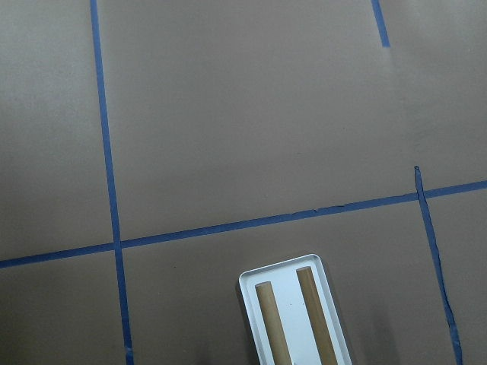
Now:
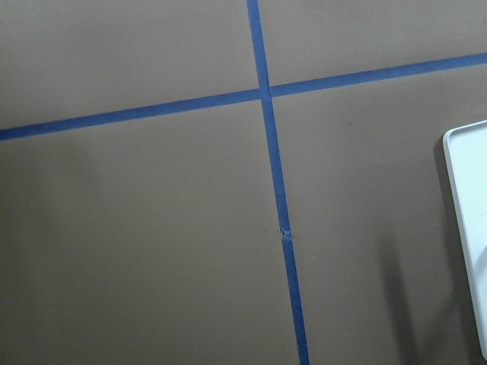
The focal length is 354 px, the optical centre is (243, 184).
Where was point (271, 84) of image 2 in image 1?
[121, 239]
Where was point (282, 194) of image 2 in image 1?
[126, 319]
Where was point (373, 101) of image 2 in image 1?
[190, 251]
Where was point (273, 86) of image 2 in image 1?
[123, 241]
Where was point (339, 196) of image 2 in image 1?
[167, 321]
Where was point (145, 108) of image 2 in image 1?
[38, 256]
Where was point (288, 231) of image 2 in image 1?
[130, 348]
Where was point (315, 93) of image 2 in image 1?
[151, 246]
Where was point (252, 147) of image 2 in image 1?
[106, 284]
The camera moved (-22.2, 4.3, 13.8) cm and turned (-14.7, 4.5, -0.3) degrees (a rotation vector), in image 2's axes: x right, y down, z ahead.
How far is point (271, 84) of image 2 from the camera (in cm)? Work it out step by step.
Same point in image 1: (121, 239)
Lens distortion: small
Without the rotation = (121, 239) rotated by (14.7, -4.5, 0.3) degrees = (90, 147)
Shift in x = 90 - 271 = -181 px
Pixels from centre = 90 - 243 = -153 px
Depth = (focal length × move right - pixels from centre × move ahead) / shift = (354 × (-22.2) - (-153) × 13.8) / (-181) = (-7858.8 - (-2111.4)) / (-181) = -5747.4 / (-181) = 31.8 cm
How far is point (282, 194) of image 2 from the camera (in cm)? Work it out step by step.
Same point in image 1: (126, 319)
Lens distortion: small
Without the rotation = (126, 319) rotated by (14.7, -4.5, 0.3) degrees = (102, 224)
Shift in x = 102 - 282 = -180 px
Pixels from centre = 102 - 243 = -141 px
Depth = (focal length × move right - pixels from centre × move ahead) / shift = (354 × (-22.2) - (-141) × 13.8) / (-180) = (-7858.8 - (-1945.8)) / (-180) = -5913 / (-180) = 32.9 cm
